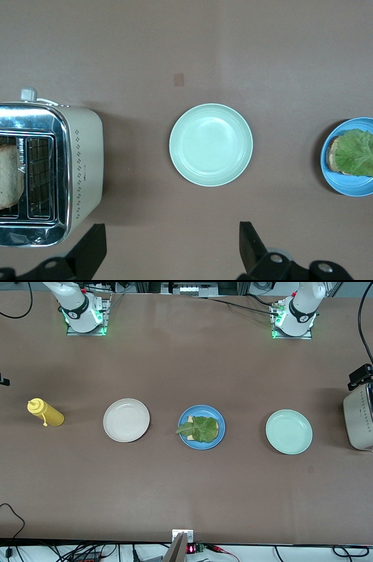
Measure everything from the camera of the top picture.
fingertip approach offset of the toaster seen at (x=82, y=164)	25.5cm.
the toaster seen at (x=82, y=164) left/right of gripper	Left.
